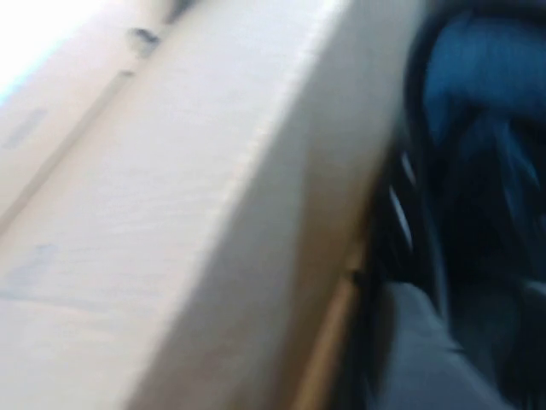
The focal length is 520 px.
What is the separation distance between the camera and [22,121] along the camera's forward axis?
253 millimetres

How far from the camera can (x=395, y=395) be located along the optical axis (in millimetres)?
67

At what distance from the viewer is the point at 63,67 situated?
0.274 metres
